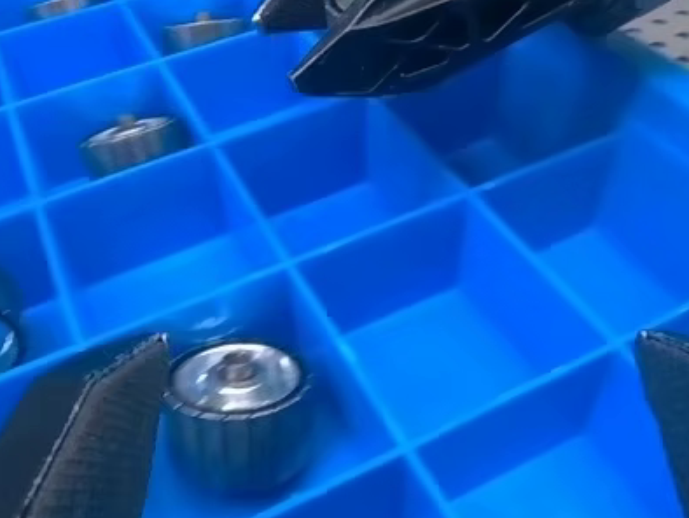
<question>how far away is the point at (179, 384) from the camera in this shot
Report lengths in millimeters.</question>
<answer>I'd say 161 mm.</answer>
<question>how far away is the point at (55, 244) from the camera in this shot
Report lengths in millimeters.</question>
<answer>I'd say 191 mm.</answer>
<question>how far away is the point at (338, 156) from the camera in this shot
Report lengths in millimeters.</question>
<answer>I'd say 228 mm.</answer>
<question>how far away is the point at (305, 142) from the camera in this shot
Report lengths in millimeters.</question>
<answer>I'd say 220 mm.</answer>
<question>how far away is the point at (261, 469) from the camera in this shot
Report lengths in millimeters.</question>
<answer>I'd say 157 mm.</answer>
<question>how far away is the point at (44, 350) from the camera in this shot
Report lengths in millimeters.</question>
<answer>I'd say 197 mm.</answer>
